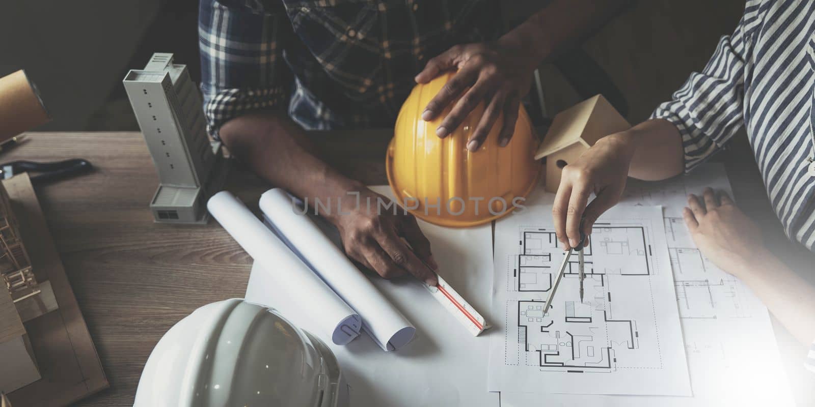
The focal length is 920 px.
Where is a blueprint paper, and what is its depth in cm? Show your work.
Location: (596, 325)
Edge pixels: (495, 255), (687, 369)
Size in pixels = sqrt((687 - 495)**2 + (369 - 255)**2) = 223 px
Physical size ~ 40.2 cm
Distance from the camera = focal length * physical size / size in pixels = 920 * 40.2 / 223 = 165.8 cm
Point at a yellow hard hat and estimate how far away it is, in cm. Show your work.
Location: (458, 169)
Edge pixels: (388, 146), (533, 186)
Size in pixels = sqrt((533 - 388)**2 + (186 - 146)**2) = 150 px
Physical size ~ 29.6 cm
Distance from the camera = focal length * physical size / size in pixels = 920 * 29.6 / 150 = 181.5 cm
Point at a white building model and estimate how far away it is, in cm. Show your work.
Location: (175, 139)
Edge pixels: (154, 55), (196, 222)
Size in pixels = sqrt((196 - 154)**2 + (222 - 55)**2) = 172 px
Physical size ~ 34.4 cm
Distance from the camera = focal length * physical size / size in pixels = 920 * 34.4 / 172 = 184.0 cm
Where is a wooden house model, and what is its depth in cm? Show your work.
Location: (577, 135)
Edge pixels: (545, 183), (609, 104)
Size in pixels = sqrt((609 - 545)**2 + (183 - 104)**2) = 102 px
Physical size ~ 20.3 cm
Distance from the camera = focal length * physical size / size in pixels = 920 * 20.3 / 102 = 183.1 cm
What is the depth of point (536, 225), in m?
1.826
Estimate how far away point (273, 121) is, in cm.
194.9
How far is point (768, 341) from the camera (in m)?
1.576
